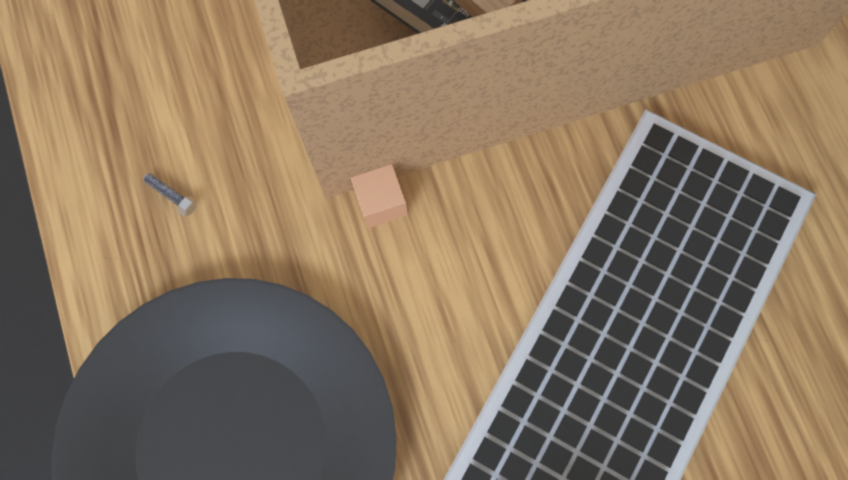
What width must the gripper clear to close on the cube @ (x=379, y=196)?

approximately 1.2 inches

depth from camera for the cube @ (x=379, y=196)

approximately 22.7 inches

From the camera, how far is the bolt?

approximately 23.7 inches

